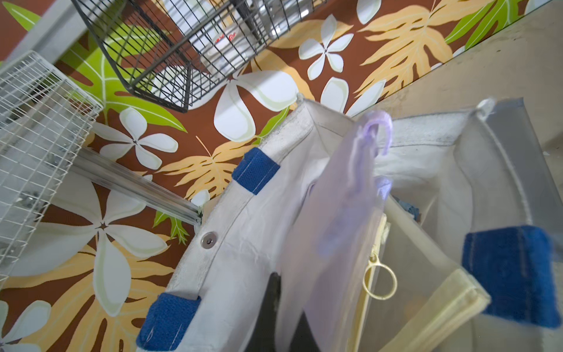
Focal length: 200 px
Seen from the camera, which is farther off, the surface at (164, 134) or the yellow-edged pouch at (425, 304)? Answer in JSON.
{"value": "surface at (164, 134)"}
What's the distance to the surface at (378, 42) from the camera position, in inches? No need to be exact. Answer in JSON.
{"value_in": 14}
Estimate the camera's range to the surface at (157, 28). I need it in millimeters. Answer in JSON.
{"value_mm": 268}
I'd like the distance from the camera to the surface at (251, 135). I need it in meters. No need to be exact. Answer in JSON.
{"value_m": 0.45}
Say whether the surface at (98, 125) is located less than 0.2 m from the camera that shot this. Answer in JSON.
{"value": false}
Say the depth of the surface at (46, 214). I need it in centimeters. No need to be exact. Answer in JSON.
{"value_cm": 31}
